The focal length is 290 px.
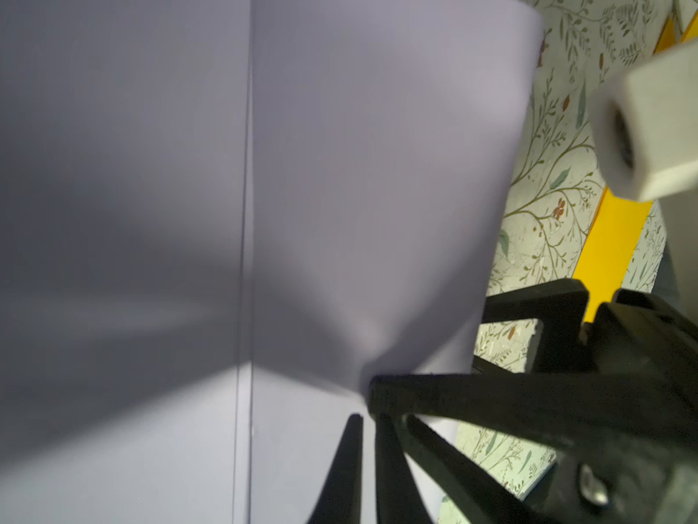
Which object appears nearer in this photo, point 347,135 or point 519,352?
point 347,135

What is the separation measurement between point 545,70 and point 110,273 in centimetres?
22.2

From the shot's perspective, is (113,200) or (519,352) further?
(519,352)

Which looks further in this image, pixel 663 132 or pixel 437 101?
pixel 437 101

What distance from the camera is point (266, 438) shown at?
11.0cm

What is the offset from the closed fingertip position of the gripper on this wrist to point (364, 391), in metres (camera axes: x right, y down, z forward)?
(0.000, -0.005, 0.013)

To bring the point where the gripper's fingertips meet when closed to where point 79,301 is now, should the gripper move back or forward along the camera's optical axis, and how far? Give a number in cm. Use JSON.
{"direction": "back", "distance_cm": 2.0}

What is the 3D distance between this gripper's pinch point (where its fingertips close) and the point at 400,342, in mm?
28

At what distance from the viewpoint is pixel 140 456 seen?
0.302 ft

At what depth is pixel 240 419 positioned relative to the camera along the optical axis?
0.105m

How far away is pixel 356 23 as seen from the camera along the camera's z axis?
7.6cm

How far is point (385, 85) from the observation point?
0.080 meters

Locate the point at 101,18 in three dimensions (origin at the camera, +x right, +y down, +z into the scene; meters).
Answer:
(-0.051, -0.047, 0.064)

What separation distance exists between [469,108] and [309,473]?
13.4 centimetres

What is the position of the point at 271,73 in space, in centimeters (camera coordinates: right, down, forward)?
(-2.0, -4.5, 7.6)

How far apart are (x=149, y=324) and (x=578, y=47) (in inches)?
10.33

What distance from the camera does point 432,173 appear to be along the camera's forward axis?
87mm

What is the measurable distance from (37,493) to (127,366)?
3.6cm

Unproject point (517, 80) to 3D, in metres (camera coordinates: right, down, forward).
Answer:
(0.050, -0.050, 0.083)

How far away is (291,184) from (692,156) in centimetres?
9.2

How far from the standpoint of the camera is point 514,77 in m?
0.083

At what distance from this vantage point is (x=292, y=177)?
0.271ft

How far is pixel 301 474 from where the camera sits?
0.382 ft

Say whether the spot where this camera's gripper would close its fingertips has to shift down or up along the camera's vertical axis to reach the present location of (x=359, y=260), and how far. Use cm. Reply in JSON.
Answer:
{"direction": "up", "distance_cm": 5.0}

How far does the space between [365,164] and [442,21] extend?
4.0cm
